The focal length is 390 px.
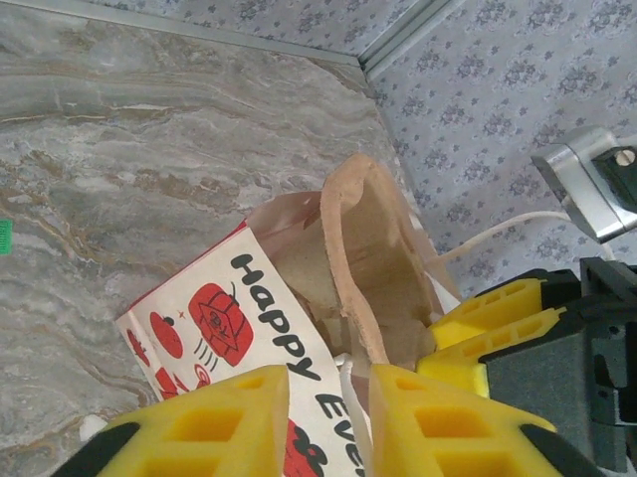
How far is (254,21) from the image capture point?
59.0 cm

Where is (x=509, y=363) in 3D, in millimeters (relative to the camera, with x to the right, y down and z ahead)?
(69, 46, 145)

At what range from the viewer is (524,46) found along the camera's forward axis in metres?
0.626

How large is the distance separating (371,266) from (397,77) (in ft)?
2.247

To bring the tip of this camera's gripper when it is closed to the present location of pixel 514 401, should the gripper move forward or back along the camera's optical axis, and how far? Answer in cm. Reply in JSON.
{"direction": "forward", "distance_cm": 5.4}

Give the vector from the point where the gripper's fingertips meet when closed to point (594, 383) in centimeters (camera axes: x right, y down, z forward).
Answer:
(9.8, 1.8, 4.8)

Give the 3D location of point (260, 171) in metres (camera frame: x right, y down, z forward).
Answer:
(-0.084, -0.090, 0.518)

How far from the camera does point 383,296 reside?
216 millimetres

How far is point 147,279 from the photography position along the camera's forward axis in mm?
383

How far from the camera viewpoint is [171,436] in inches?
2.42

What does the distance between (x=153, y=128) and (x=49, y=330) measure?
0.236 metres

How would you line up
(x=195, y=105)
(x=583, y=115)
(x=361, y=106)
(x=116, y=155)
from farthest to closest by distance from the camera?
(x=361, y=106) > (x=583, y=115) > (x=195, y=105) > (x=116, y=155)

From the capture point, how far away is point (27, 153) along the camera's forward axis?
35.2 centimetres

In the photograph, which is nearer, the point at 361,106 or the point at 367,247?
the point at 367,247

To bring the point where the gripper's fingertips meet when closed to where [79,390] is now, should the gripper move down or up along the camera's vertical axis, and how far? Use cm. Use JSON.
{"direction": "down", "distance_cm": 9.0}

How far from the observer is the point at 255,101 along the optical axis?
55.3 centimetres

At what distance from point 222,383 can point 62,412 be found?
0.317 metres

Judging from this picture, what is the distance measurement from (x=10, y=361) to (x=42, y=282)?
0.065 metres

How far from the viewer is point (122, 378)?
343 millimetres

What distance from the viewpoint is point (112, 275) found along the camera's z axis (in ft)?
1.196

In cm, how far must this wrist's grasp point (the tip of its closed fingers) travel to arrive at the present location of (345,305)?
4.0

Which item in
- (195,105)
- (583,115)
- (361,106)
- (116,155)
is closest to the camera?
(116,155)

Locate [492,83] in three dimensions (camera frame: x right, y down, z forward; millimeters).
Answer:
(292, -269, 671)

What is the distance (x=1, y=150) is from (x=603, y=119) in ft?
2.442

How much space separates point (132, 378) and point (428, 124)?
2.179 feet

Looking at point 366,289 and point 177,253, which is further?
point 177,253

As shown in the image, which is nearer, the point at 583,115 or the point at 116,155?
the point at 116,155
